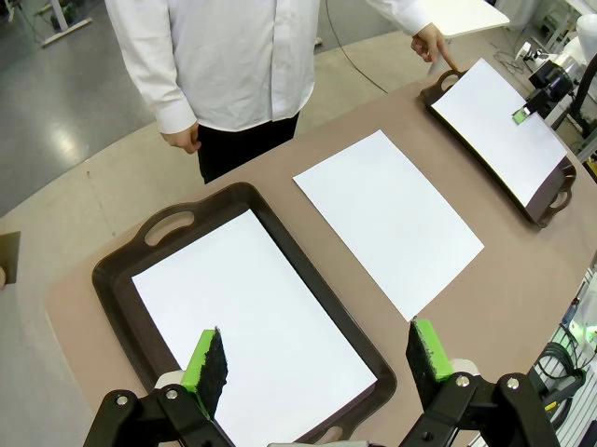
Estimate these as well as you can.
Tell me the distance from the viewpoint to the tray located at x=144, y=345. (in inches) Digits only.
16.7
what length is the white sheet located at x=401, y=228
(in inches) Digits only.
11.5
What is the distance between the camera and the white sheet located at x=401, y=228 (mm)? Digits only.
540
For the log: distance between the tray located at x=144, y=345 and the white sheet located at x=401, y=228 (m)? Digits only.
0.439
